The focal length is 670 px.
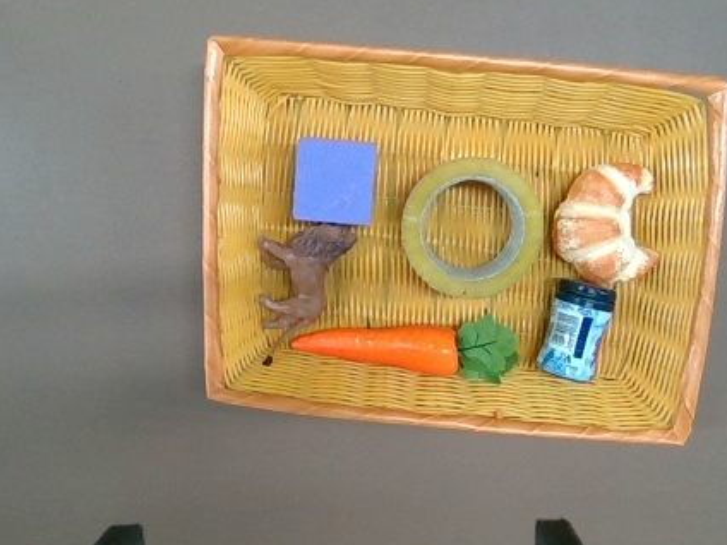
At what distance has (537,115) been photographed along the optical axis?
21.17 inches

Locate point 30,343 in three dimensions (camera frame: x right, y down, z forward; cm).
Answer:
(-29.9, 6.4, 60.2)

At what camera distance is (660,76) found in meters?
0.479

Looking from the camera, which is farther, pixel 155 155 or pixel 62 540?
pixel 62 540

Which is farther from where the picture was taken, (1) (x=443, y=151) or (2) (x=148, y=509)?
(2) (x=148, y=509)

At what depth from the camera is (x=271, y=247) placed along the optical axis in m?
0.552

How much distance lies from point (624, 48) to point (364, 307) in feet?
1.004

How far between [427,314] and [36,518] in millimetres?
413

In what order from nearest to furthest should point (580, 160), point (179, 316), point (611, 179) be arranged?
1. point (611, 179)
2. point (580, 160)
3. point (179, 316)

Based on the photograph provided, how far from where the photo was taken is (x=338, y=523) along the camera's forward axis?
60.5 cm

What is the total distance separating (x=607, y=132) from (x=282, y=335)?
0.324 metres

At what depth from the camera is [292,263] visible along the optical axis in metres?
0.552

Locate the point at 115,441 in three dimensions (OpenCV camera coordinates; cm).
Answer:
(-22.6, 15.5, 60.8)

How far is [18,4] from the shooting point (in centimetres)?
56.6

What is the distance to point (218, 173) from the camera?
0.509 meters

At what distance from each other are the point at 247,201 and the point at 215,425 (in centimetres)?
20.7

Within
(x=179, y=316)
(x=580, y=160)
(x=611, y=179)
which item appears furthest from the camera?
(x=179, y=316)

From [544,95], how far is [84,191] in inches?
15.47

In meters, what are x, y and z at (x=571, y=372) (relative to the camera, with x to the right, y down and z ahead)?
(0.169, 0.081, 0.530)

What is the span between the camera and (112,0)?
1.843 feet

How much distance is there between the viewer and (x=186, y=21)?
0.560 meters

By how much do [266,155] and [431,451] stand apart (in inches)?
11.73
